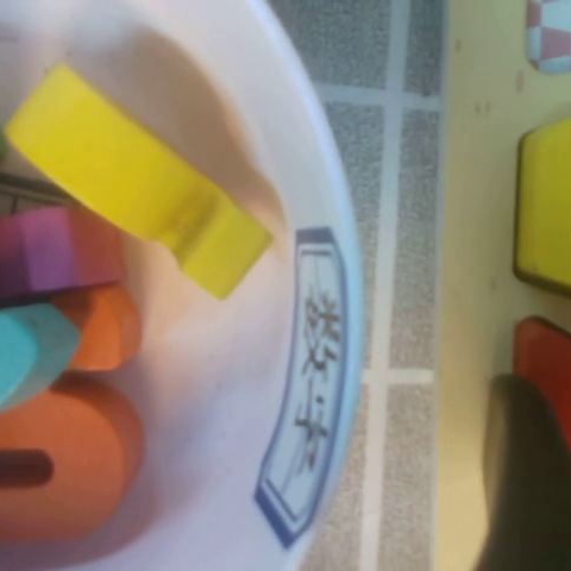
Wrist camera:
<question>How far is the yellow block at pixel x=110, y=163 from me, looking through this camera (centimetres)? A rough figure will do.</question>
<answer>10</answer>
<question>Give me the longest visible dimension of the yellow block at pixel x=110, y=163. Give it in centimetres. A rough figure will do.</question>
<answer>4</answer>
